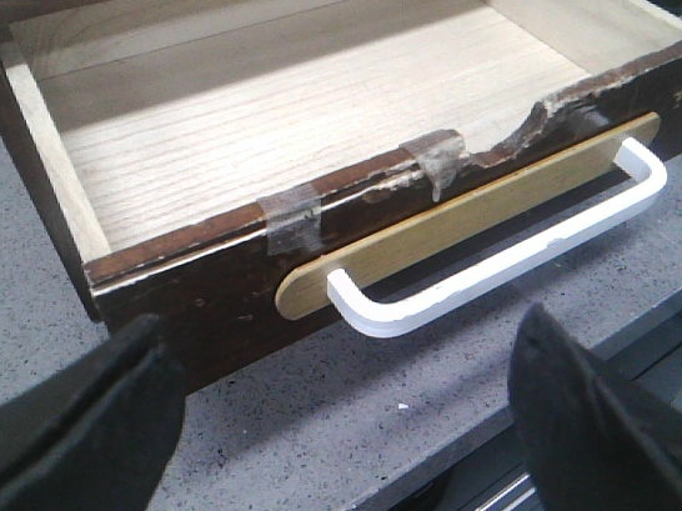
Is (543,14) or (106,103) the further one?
(543,14)

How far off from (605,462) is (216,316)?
152mm

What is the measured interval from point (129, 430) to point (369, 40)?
34.6cm

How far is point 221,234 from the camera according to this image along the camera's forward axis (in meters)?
0.19

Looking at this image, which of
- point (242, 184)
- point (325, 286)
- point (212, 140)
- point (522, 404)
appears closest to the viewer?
point (522, 404)

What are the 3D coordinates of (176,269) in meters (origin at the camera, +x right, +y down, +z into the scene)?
(-0.050, 0.004, 0.186)

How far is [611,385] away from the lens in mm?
85

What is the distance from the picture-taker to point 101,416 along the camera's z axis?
0.276 ft

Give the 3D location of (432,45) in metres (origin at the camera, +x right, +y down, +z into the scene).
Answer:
(0.059, -0.135, 0.389)

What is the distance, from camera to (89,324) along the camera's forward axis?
1.300 ft

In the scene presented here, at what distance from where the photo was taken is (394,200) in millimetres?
215

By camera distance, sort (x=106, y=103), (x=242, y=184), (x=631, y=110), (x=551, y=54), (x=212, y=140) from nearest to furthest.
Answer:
1. (x=631, y=110)
2. (x=242, y=184)
3. (x=212, y=140)
4. (x=106, y=103)
5. (x=551, y=54)

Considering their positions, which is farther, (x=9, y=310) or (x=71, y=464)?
(x=9, y=310)

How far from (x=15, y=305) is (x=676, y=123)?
15.80 inches

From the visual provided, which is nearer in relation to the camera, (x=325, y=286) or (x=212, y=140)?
(x=325, y=286)

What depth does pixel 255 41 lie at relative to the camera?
15.34 inches

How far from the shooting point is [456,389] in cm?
35.9

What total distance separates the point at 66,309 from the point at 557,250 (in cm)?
31.2

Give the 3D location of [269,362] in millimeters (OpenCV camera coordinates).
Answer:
(-43, 64, 373)

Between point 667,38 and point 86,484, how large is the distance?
1.127ft

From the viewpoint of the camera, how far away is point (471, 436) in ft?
1.15

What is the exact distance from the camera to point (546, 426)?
99mm

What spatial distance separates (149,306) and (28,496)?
0.409 feet
